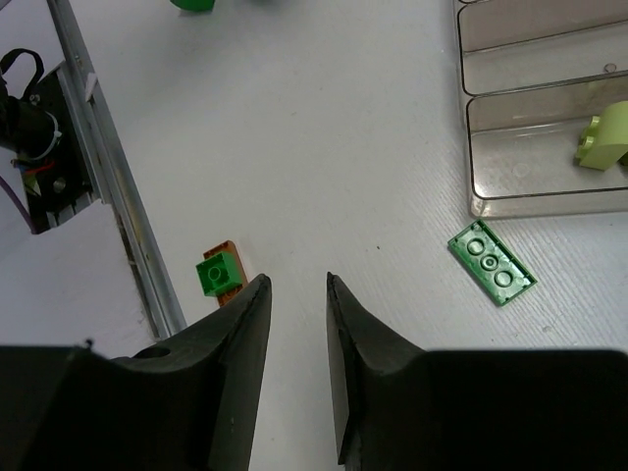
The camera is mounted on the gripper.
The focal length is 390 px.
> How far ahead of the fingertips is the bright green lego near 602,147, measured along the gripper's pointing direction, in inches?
5.4
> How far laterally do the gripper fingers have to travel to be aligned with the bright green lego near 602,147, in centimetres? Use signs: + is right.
+20.7
